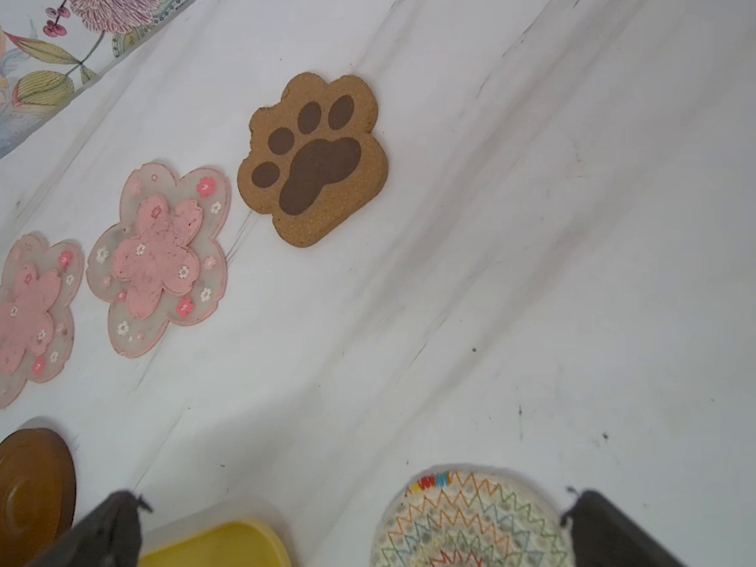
The real-world width of the brown paw coaster at pixel (311, 175) is close to 113 mm.
Given the yellow tray and the brown paw coaster at pixel (311, 175), the farther one from the lens is the brown paw coaster.
Relative to the camera, the flower coaster at pixel (155, 262) sits at a depth of 356 mm.
